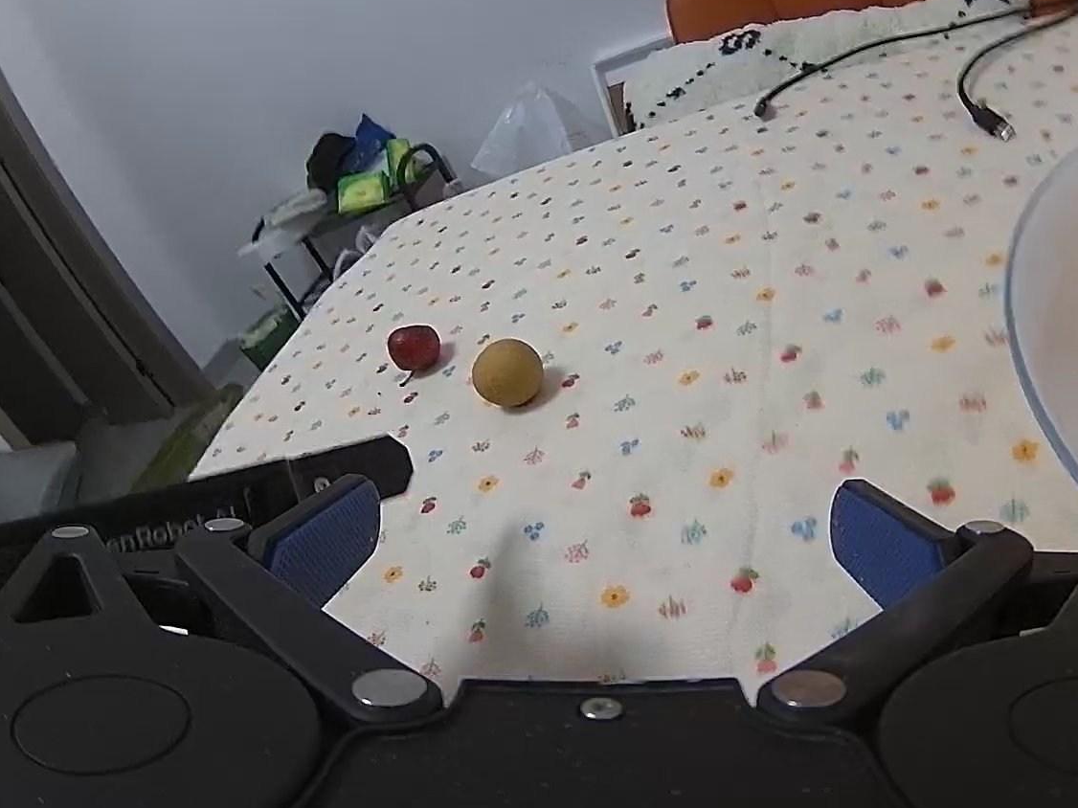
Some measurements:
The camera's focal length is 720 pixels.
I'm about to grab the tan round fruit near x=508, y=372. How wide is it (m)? 0.026 m
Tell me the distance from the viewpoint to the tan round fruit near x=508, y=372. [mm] 269 mm
